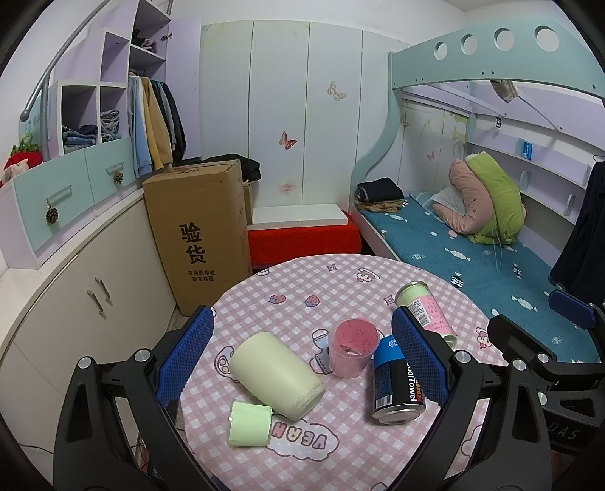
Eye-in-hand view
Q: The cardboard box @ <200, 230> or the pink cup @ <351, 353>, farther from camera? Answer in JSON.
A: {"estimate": "cardboard box"}
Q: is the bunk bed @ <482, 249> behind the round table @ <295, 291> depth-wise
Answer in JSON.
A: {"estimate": true}
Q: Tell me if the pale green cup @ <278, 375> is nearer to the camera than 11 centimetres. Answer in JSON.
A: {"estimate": false}
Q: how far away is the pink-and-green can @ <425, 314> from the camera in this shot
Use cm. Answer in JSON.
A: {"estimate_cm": 31}
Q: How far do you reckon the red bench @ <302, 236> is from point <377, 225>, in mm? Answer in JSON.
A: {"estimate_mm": 478}
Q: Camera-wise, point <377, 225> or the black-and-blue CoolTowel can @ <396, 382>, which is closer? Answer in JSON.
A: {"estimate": "black-and-blue CoolTowel can @ <396, 382>"}
